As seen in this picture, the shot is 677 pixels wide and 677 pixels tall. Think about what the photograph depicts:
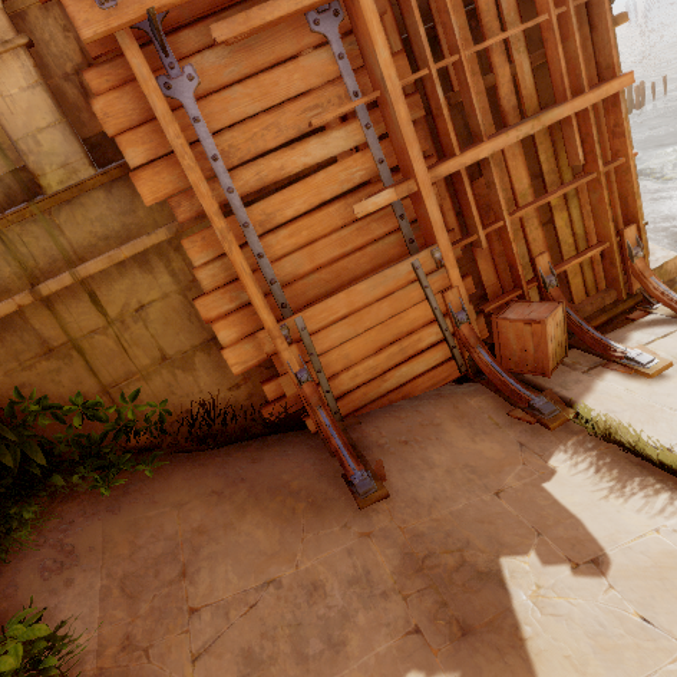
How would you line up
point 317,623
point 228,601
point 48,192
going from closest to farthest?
1. point 317,623
2. point 228,601
3. point 48,192

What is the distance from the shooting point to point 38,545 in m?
3.88

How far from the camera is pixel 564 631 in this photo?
8.66 ft

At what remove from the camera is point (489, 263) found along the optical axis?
553 cm

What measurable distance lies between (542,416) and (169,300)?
3.80 m

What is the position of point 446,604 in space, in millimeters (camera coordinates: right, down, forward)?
(685, 1698, 2988)

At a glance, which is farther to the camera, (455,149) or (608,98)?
(608,98)

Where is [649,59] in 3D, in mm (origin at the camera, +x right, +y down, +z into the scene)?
(34921, -31493, 52701)

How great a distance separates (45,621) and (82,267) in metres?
2.90

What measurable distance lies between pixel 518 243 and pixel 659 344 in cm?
186

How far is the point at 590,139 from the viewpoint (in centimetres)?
526

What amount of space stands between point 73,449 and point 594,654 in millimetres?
4671

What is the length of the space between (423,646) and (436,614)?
8.1 inches

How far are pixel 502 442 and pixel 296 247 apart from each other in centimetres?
276

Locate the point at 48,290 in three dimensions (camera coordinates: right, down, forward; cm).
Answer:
(-270, -45, 416)

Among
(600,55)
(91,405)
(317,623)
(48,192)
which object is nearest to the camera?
(317,623)

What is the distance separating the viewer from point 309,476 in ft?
14.4

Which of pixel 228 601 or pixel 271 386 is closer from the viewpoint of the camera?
pixel 228 601

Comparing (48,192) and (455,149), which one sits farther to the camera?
(455,149)

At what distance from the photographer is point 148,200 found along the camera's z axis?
417 cm

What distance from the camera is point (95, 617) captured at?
337 centimetres

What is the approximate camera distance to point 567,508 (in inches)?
134

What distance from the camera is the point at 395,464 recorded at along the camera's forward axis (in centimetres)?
426
